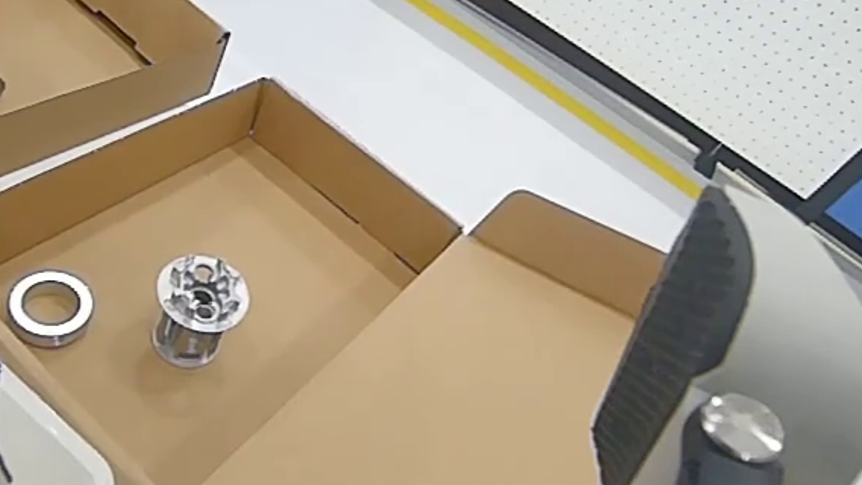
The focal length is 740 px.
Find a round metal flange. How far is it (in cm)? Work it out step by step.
Location: (17, 297)
Edges: (51, 270), (51, 347)
Apparent size = 347 - 270 = 77 px
True size ≈ 4.7 cm
Depth = focal length * true size / apparent size = 740 * 4.7 / 77 = 45.2 cm
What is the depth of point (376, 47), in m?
0.888
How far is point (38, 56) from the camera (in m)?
0.585
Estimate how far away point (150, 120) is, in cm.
58.4
